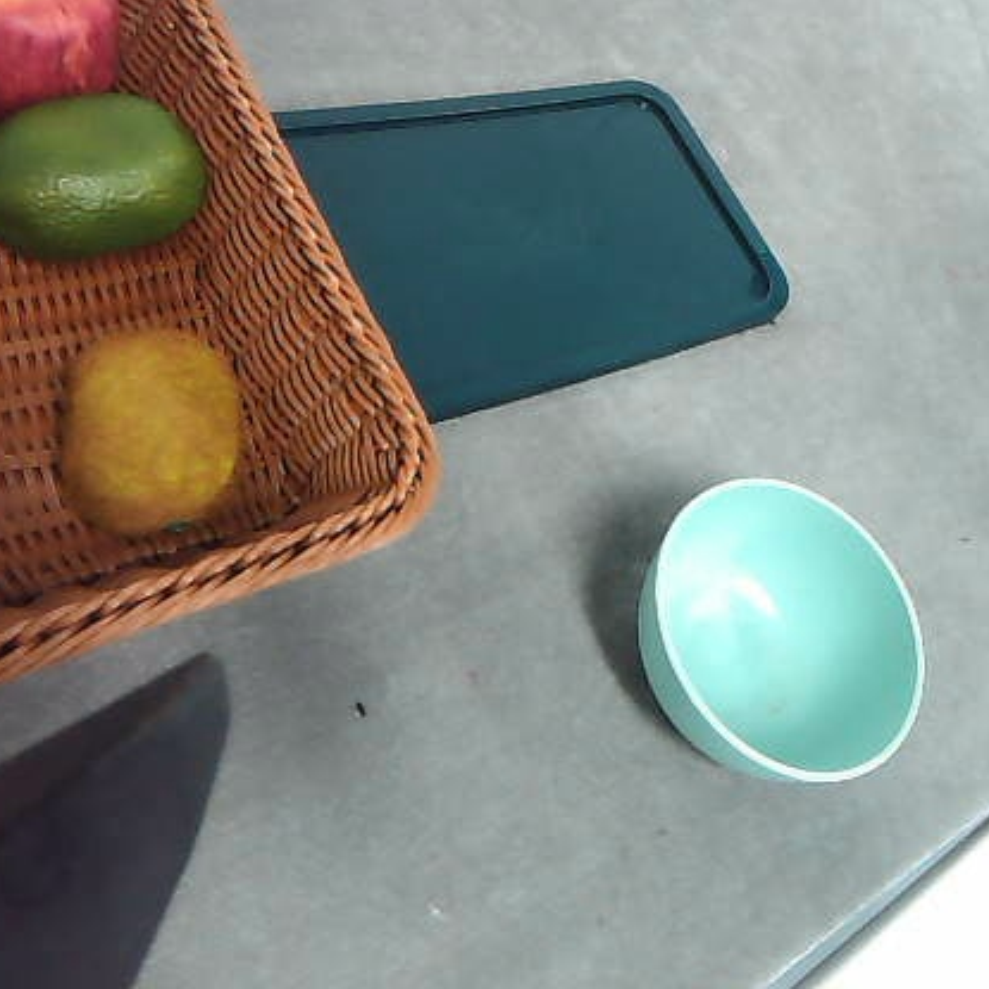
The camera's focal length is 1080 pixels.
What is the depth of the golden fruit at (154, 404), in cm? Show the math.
True span ≈ 6.8 cm
Edge pixels: (154, 330), (154, 532)
Apparent span = 532 - 330 = 202 px
Distance from the camera = focal length * true span / apparent span = 1080 * 6.8 / 202 = 36.4 cm
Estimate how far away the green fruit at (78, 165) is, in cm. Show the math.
True span ≈ 5.6 cm
Edge pixels: (78, 96), (78, 258)
Apparent span = 258 - 96 = 162 px
Distance from the camera = focal length * true span / apparent span = 1080 * 5.6 / 162 = 37.3 cm
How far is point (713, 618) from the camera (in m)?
0.465
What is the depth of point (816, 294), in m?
0.602
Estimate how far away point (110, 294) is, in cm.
41.0
